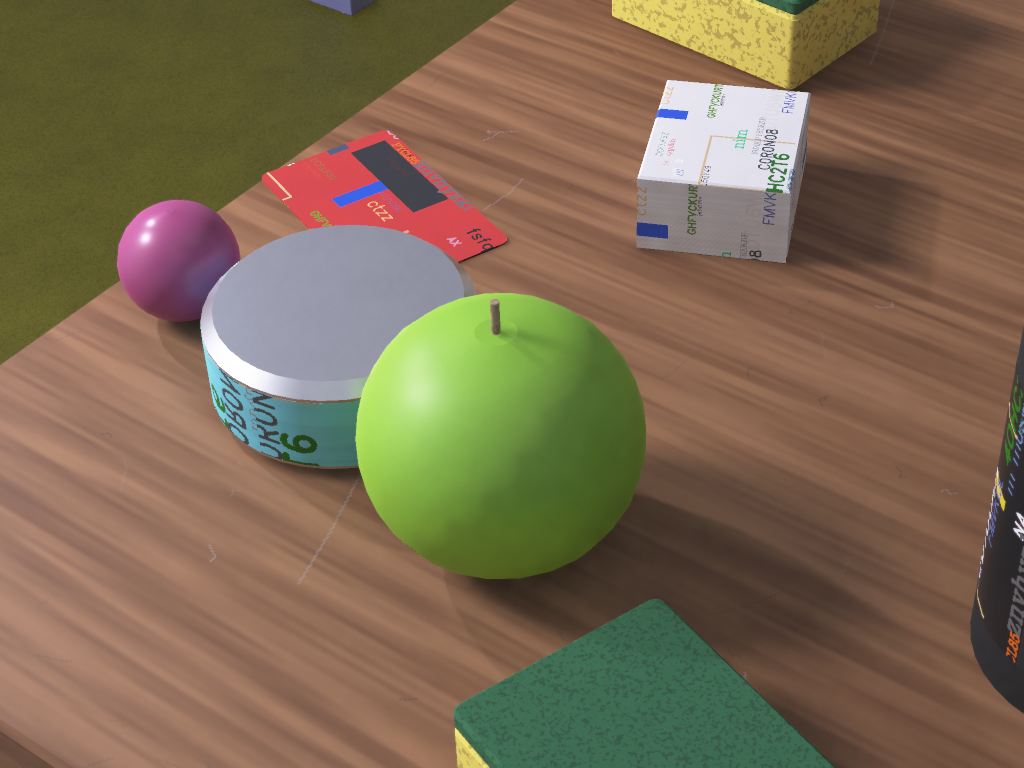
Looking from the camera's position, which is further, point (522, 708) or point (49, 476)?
point (49, 476)

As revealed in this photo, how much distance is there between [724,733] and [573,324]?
12.0cm

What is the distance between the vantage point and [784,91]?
2.214ft

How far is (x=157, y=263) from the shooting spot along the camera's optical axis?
1.996 feet

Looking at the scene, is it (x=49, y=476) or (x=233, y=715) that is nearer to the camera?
(x=233, y=715)

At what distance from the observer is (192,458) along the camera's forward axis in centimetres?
58.5

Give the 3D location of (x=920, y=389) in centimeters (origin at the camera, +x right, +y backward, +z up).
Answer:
(12.7, -59.8, -0.2)

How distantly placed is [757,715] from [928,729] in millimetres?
59

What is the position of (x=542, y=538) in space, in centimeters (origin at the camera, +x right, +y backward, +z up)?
(0.8, -50.5, -4.1)

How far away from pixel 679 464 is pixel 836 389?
0.06 meters

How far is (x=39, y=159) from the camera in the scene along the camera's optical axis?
6.858 ft

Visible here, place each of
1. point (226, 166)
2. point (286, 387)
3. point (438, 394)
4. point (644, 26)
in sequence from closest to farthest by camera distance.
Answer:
point (438, 394) < point (286, 387) < point (644, 26) < point (226, 166)

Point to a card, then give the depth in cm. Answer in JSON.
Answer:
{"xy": [383, 195], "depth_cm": 68.6}

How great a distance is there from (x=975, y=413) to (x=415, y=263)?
0.18 m

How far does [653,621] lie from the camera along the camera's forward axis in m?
0.49

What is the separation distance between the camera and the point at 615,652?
0.48 m

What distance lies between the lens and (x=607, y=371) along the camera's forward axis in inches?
20.14

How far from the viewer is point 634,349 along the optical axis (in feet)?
2.02

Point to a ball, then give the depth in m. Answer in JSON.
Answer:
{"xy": [175, 258], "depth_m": 0.608}
